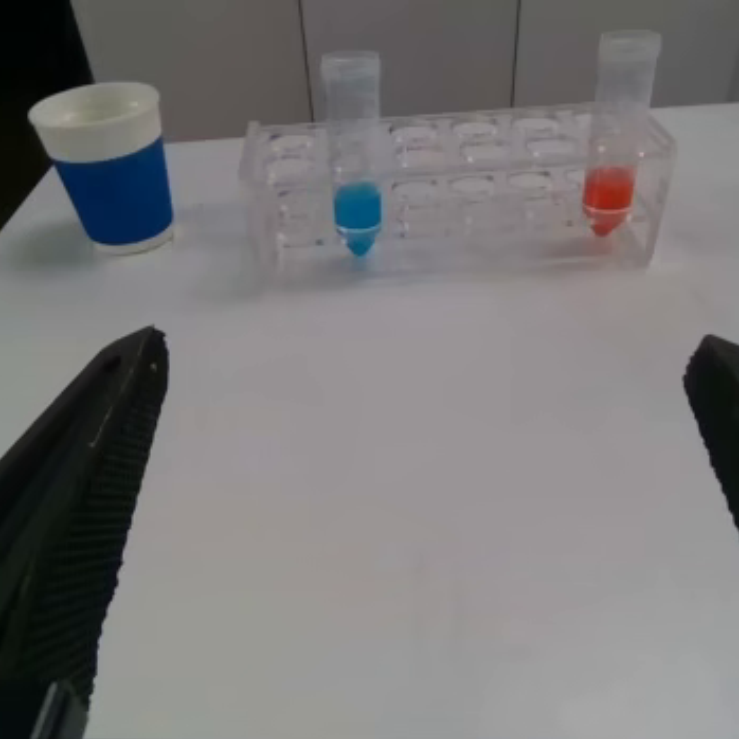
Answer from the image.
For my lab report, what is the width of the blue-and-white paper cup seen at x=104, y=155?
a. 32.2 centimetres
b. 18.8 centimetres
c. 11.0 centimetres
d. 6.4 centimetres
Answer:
d
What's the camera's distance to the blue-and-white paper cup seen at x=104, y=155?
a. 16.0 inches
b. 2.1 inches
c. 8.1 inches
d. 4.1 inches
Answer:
a
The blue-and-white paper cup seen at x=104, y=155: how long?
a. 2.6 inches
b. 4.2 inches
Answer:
b
